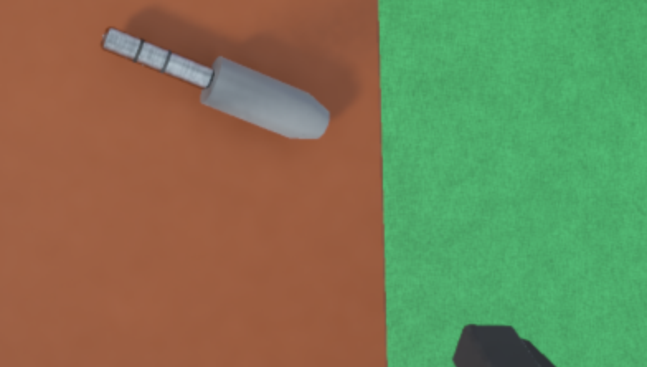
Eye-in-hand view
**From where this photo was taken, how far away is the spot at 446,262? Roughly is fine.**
1277 mm

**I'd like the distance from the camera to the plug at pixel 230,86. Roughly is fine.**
132 mm

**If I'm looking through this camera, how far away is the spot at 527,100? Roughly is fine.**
1323 mm

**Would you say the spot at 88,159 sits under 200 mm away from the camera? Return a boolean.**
true

